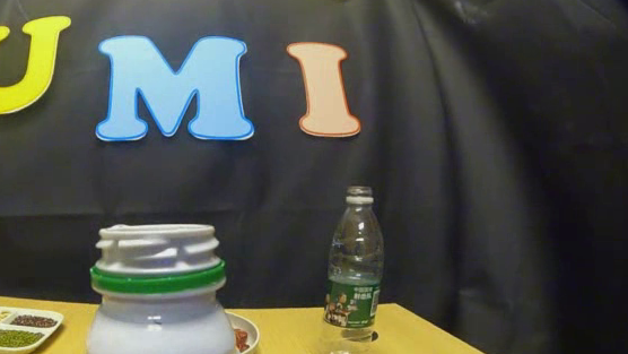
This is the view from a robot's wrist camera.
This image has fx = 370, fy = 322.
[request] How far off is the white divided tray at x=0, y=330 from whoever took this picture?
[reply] 12.5 inches
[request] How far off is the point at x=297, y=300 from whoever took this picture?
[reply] 34.0 inches
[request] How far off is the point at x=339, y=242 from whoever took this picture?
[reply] 16.3 inches
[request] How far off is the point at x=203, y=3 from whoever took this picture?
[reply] 36.1 inches
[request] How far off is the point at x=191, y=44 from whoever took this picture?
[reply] 34.5 inches
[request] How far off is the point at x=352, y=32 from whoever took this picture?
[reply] 42.1 inches
